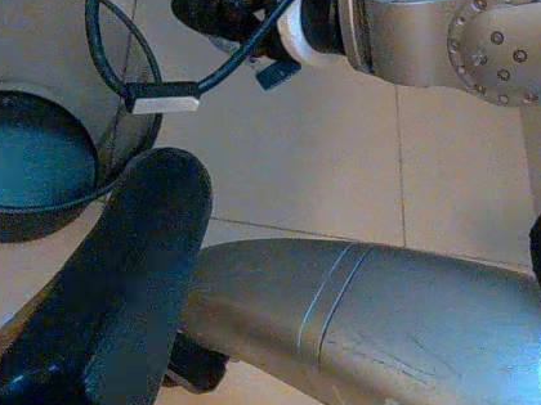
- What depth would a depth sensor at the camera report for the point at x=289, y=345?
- approx. 0.29 m
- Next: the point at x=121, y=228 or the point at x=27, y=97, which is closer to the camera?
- the point at x=121, y=228
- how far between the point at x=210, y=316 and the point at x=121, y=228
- approx. 0.28 m
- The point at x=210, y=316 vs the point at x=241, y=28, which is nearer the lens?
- the point at x=241, y=28
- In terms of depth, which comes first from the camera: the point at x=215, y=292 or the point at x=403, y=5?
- the point at x=403, y=5
